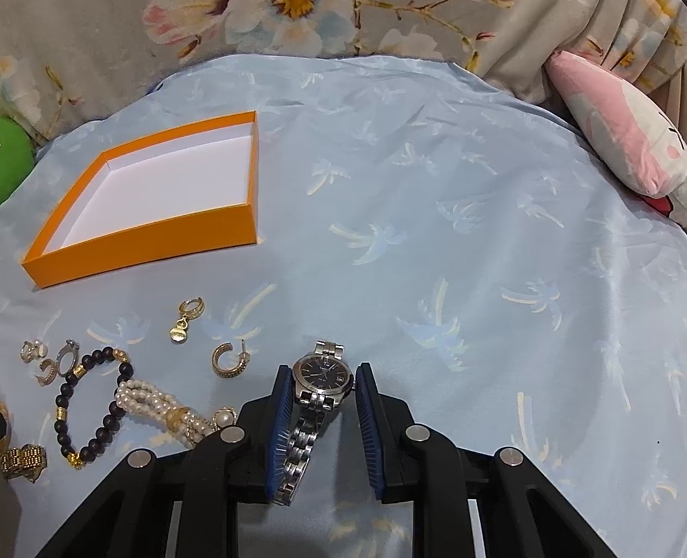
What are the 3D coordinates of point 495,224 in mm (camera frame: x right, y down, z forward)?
(121, -44, 225)

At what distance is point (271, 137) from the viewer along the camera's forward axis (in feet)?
1.06

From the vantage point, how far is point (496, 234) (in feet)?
0.71

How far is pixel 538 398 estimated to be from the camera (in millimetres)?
130

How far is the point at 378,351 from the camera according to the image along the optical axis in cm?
15.0

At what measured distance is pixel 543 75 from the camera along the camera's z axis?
43.4cm

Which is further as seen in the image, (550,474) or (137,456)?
(550,474)

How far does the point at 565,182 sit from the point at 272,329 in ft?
1.25

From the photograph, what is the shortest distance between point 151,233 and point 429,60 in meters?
0.58

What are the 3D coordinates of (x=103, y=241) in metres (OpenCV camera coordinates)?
(-0.162, -0.029, 0.164)

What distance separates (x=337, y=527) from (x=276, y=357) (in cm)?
8.5

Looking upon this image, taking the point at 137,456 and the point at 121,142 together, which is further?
the point at 121,142

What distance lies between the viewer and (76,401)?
11.7 centimetres

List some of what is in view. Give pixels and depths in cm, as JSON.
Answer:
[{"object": "orange box", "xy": [143, 253], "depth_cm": 18.3}, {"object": "silver watch", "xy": [321, 376], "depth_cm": 11.2}]

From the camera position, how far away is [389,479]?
61mm

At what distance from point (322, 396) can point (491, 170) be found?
298 mm

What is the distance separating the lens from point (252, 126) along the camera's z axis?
12.10 inches

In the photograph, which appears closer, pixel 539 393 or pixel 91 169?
pixel 539 393
